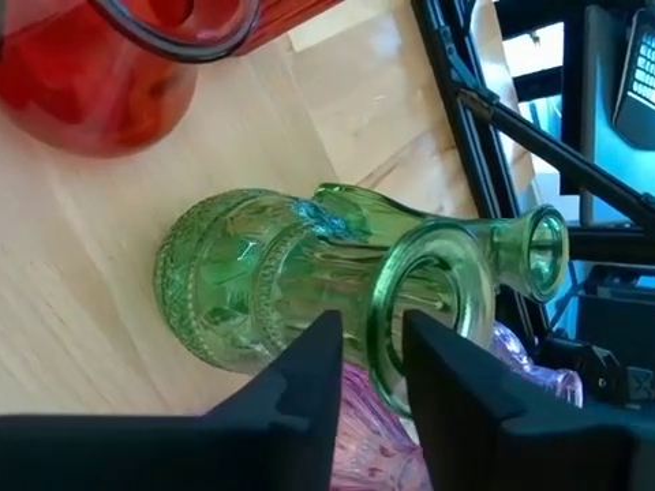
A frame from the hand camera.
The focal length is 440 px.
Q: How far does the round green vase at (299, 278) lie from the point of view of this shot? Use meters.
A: 0.123 meters
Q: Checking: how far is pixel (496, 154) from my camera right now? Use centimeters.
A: 60.7 centimeters
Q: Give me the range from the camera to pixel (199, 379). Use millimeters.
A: 209 millimeters
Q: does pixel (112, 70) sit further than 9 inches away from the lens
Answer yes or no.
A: no
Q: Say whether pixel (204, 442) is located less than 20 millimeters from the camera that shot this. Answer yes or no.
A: no
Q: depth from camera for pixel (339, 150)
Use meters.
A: 0.454 meters
